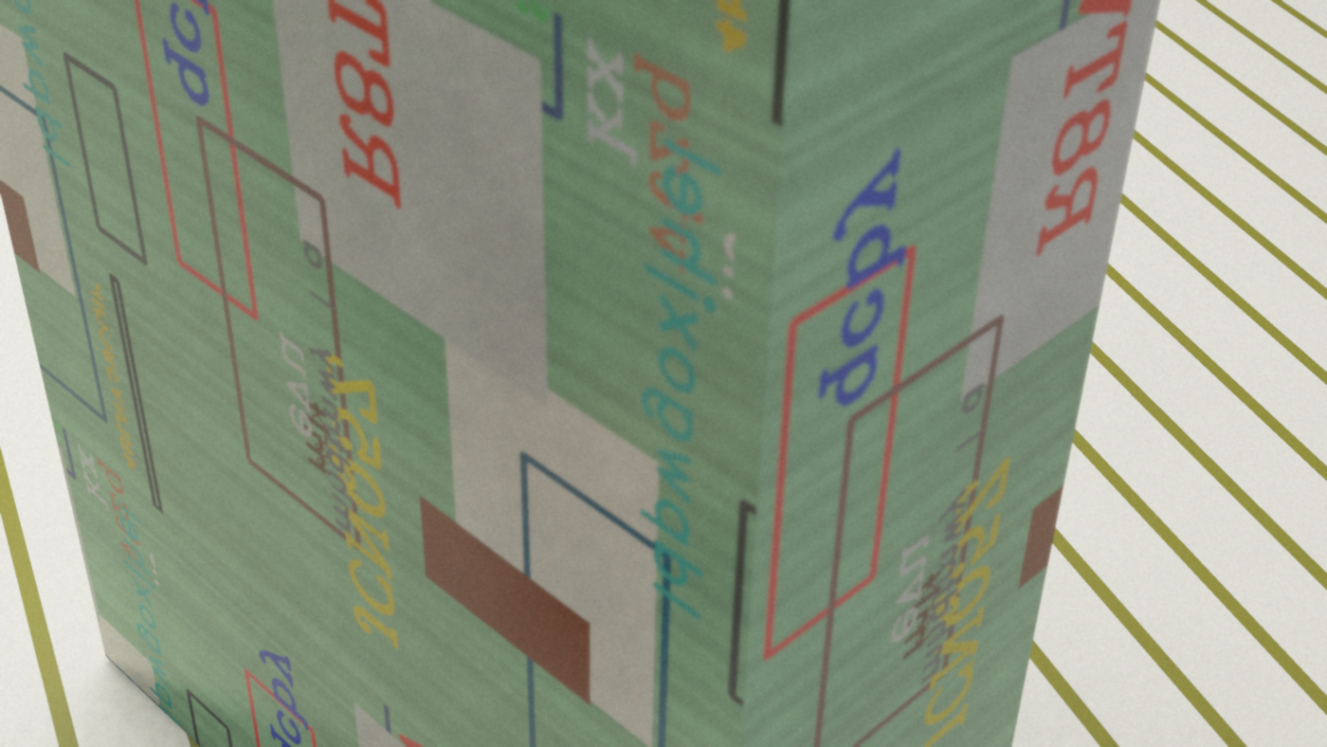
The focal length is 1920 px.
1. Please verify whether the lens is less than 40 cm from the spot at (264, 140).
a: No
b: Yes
b: Yes
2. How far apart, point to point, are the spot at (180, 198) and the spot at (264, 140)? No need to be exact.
3 cm
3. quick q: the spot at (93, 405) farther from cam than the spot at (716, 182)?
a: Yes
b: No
a: Yes
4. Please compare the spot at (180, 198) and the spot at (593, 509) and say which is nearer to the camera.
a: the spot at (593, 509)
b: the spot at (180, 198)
a: the spot at (593, 509)
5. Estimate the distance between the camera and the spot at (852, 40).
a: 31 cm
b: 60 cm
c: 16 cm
c: 16 cm
